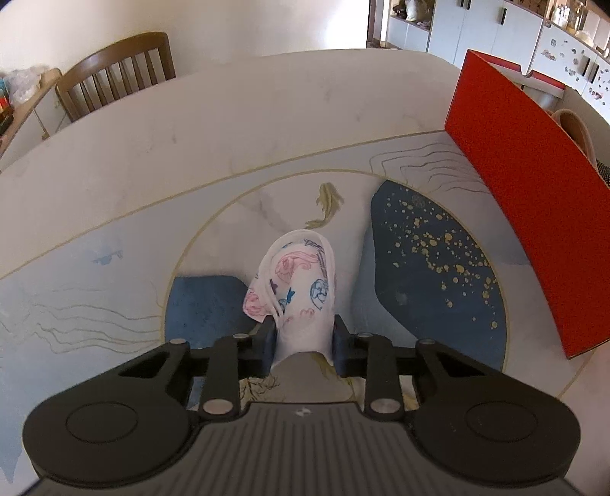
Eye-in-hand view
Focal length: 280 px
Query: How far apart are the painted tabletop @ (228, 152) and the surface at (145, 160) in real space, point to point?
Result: Approximately 10.2 centimetres
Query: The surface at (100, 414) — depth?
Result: Approximately 4.6 centimetres
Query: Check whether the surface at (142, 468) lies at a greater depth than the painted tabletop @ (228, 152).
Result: No
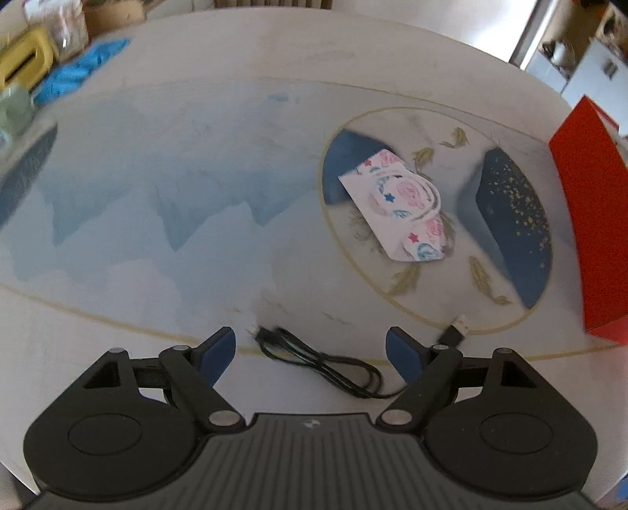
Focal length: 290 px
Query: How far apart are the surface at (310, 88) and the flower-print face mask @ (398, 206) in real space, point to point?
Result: Approximately 17.9 centimetres
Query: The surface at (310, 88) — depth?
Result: Approximately 29.1 centimetres
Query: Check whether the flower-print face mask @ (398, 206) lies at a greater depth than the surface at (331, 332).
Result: Yes
